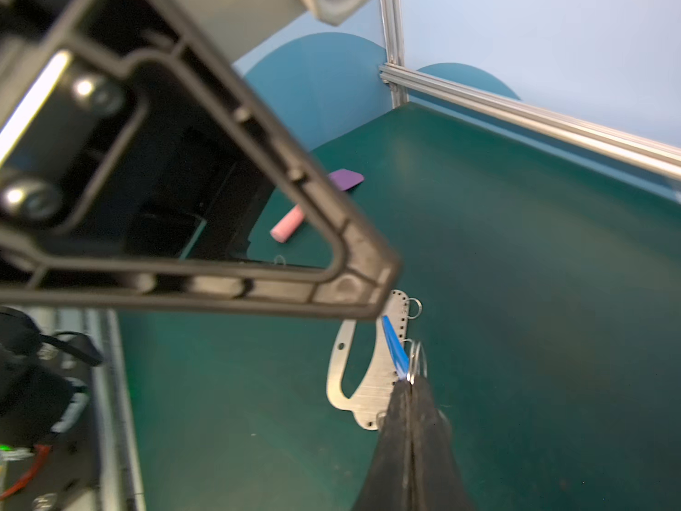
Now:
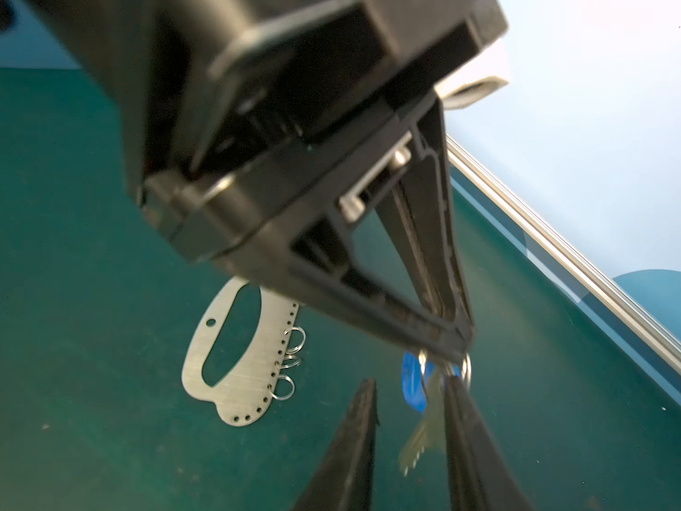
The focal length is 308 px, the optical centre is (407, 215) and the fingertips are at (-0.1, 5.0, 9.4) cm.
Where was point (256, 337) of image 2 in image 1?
[375, 352]
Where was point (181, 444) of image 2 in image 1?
[335, 446]
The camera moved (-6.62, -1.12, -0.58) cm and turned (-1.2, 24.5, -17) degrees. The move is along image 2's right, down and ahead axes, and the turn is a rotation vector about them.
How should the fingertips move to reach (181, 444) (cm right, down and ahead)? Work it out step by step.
Same point in image 1: (335, 446)
Lens distortion: small
Corrected for the turn = (335, 446) rotated by (1.2, -24.5, 17) degrees = (83, 439)
Shift in x = 83 - 181 = -98 px
Pixels from centre = 83 - 407 = -324 px
Depth = (focal length * move right - pixels from centre * move ahead) / shift = (308 * (-6.62) - (-324) * (-0.58)) / (-98) = (-2038.96 - 187.92) / (-98) = -2226.88 / (-98) = 22.7 cm
Right of the camera ≈ -16.7 cm
Down from the camera ≈ 15.8 cm
From the fingertips = (right, down, depth) - fingertips = (-16.7, 15.8, 22.7) - (-0.1, 5.0, 9.4) = (-16.6, 10.8, 13.3) cm
Would closing now pinch that exact spot? no
